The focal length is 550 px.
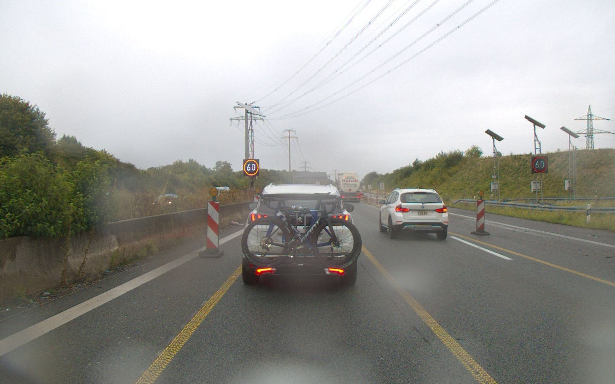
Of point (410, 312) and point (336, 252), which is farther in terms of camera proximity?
point (336, 252)

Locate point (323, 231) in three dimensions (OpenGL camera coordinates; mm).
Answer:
(233, -538, -7789)

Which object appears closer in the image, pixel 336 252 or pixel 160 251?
pixel 336 252

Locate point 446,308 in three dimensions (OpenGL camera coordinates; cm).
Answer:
(180, -144, -709)

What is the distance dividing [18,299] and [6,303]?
24 cm

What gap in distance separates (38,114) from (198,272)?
6780 centimetres

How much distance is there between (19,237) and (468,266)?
8.03 m

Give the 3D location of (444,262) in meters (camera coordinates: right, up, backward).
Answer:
(2.86, -1.41, -11.41)

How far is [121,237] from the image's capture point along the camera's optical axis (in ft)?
36.2

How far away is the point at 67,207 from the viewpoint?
8314mm

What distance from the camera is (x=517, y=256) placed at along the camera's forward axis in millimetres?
12684

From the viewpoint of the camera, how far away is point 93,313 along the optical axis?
676cm

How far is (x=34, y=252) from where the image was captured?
7.86 m

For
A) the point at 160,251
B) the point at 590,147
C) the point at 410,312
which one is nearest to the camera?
the point at 410,312

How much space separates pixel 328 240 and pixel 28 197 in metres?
4.23

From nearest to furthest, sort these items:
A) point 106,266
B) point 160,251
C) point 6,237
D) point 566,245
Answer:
point 6,237
point 106,266
point 160,251
point 566,245

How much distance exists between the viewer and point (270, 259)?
7.53 m

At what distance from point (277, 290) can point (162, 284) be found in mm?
2196

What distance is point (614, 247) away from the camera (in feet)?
48.7

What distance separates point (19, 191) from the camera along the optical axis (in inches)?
304

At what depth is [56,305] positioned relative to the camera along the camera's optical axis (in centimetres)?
722

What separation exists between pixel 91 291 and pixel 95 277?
1023 millimetres
